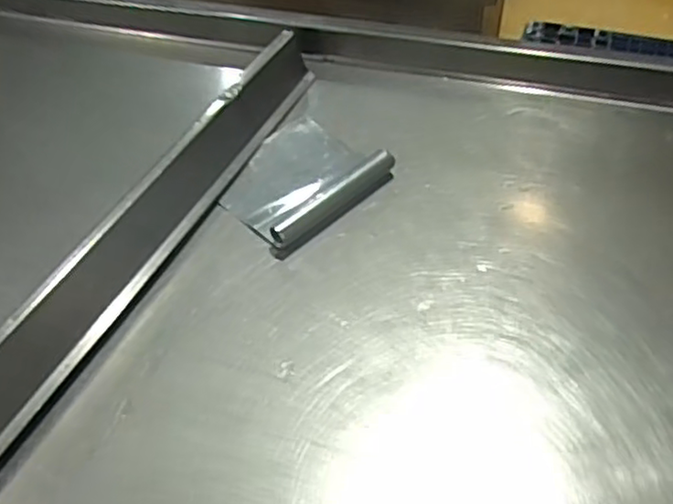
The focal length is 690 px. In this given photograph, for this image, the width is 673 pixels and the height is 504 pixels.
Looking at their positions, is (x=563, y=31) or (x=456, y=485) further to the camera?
(x=563, y=31)

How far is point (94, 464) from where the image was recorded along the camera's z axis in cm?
50.8

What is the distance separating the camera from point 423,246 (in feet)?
2.076

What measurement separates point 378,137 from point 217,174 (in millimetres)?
180

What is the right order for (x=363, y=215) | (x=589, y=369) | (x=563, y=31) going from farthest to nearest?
(x=563, y=31) > (x=363, y=215) > (x=589, y=369)

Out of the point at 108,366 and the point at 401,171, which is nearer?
the point at 108,366

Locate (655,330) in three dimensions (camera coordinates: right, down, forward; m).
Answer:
(0.251, 0.062, 0.559)

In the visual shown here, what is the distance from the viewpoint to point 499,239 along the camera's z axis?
0.632m

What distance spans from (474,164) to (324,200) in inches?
6.55

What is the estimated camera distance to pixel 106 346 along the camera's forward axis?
0.575m

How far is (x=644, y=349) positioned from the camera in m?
0.549

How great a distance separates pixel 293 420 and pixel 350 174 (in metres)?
0.273

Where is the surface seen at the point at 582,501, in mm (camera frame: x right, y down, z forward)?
(165, 168, 474)

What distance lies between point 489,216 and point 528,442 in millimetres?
227

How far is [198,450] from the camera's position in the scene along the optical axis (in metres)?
0.509

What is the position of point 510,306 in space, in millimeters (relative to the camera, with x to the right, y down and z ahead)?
(144, 45, 581)

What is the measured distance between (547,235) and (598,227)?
47 mm

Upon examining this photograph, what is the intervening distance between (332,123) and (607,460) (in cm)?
44.3

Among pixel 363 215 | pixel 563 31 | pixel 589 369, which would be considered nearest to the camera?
pixel 589 369

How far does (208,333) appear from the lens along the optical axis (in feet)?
1.913

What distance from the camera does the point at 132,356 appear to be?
0.568 m

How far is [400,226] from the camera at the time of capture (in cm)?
65.2
